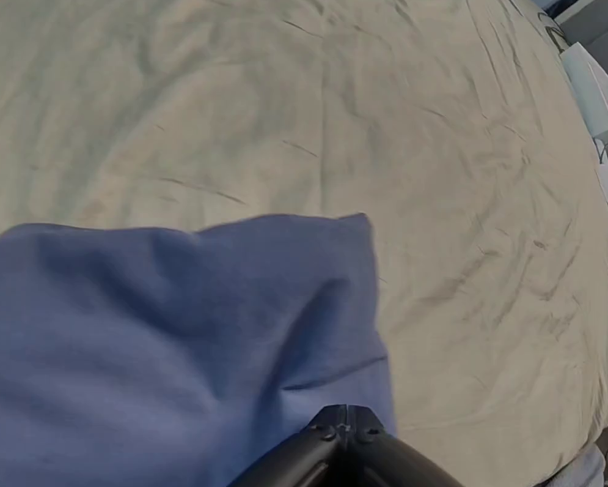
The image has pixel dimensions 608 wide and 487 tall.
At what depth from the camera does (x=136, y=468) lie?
121 millimetres

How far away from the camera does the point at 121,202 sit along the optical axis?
0.163 meters

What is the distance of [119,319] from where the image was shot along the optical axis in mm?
137

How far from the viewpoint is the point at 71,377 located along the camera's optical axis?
0.122m

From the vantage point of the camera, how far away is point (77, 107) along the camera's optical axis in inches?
6.53

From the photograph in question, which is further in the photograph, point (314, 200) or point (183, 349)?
point (314, 200)

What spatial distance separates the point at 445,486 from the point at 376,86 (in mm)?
283

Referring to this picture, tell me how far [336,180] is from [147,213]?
117 millimetres

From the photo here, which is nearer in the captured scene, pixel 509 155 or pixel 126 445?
pixel 126 445

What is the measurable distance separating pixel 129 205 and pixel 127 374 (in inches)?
3.21

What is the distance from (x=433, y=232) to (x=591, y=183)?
1.460 ft

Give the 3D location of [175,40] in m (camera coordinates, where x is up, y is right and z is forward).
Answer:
(0.137, -0.092, 0.205)

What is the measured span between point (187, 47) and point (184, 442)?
23.2 cm

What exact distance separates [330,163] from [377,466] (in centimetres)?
18.7

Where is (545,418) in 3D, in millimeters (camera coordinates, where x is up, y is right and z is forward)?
(-161, 215, 236)

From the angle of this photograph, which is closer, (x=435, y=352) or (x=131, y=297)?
(x=131, y=297)

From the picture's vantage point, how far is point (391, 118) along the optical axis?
0.862ft

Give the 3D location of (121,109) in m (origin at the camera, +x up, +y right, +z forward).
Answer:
(0.077, -0.108, 0.177)

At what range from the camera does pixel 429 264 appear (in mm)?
231

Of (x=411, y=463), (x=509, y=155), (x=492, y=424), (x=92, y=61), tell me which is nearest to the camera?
(x=411, y=463)

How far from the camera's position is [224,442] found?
0.139 meters

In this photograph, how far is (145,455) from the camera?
124 millimetres

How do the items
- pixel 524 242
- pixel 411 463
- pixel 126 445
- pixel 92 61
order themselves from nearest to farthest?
pixel 411 463 → pixel 126 445 → pixel 92 61 → pixel 524 242
